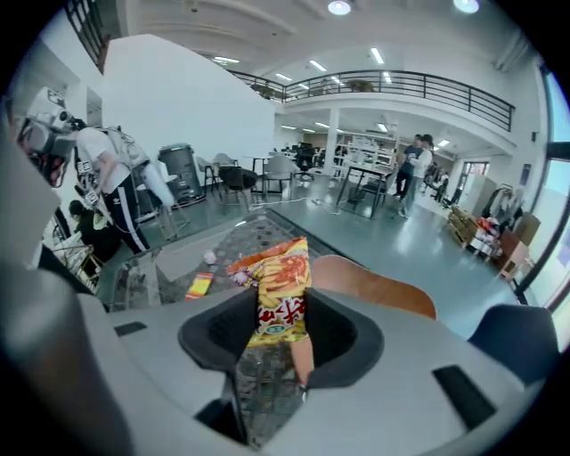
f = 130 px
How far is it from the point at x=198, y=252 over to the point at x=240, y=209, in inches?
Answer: around 69.8 inches
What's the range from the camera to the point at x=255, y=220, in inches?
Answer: around 20.2 inches
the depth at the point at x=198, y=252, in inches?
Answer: around 14.3 inches
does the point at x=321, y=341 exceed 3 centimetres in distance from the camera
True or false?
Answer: true
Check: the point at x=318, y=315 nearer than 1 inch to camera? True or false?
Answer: false
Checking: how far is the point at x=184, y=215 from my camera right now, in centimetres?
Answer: around 175.3 centimetres
